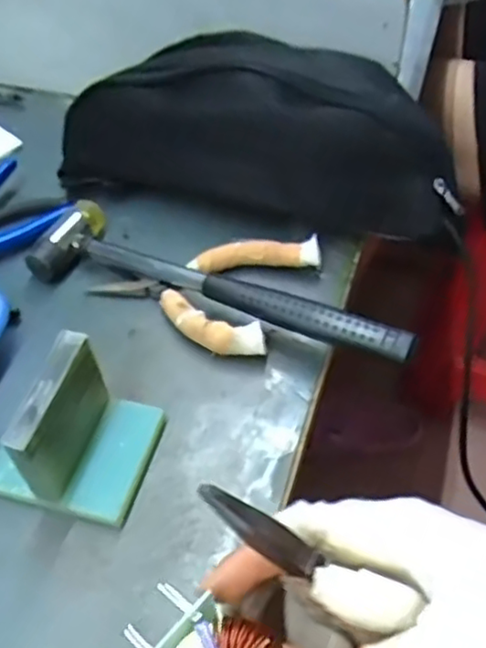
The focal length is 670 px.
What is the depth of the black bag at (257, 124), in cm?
46.5
